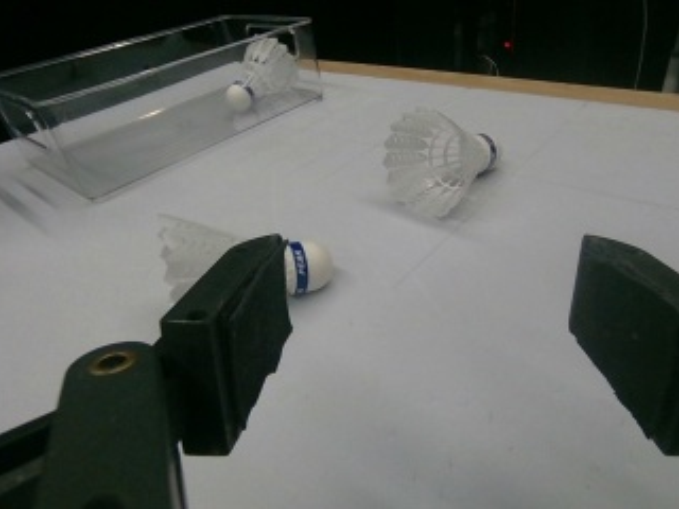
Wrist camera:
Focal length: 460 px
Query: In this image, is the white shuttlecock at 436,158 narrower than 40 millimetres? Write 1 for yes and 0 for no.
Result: 0
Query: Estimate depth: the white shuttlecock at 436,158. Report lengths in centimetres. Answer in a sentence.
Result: The range from the camera to the white shuttlecock at 436,158 is 28.0 centimetres.
